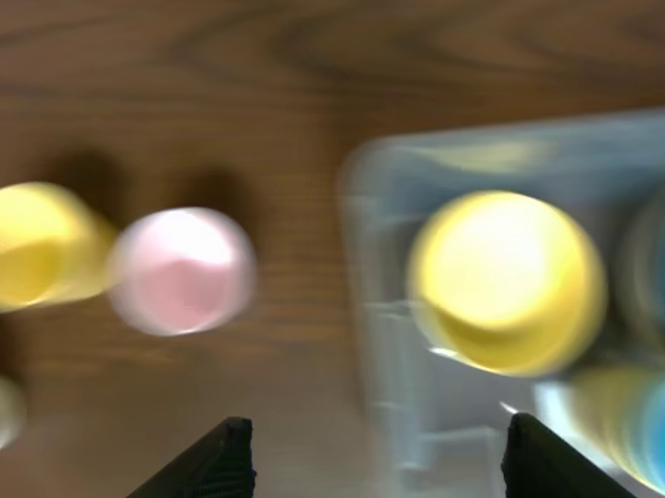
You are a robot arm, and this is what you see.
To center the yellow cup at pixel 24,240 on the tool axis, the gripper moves 23.5 cm left and 5.8 cm down.
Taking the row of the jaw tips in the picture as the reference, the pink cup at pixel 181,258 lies above it.
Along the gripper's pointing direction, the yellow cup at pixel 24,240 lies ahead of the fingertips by 23.5 cm.
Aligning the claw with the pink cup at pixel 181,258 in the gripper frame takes 12.4 cm left and 6.7 cm down.
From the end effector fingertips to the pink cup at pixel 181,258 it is 26.5 cm.
